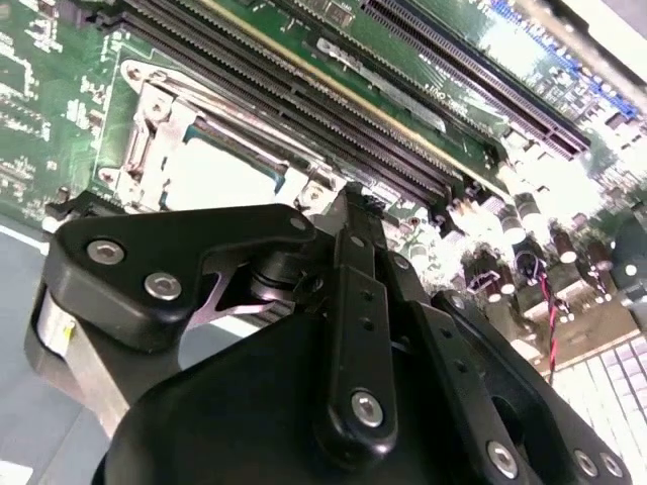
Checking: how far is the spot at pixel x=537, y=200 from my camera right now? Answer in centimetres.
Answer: 16.1 centimetres
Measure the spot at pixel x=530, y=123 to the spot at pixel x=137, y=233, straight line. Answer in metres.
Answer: 0.122 metres
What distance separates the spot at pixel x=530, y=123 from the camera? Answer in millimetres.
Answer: 130 millimetres
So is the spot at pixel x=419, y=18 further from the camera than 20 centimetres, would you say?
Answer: no
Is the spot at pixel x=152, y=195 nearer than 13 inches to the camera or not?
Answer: yes
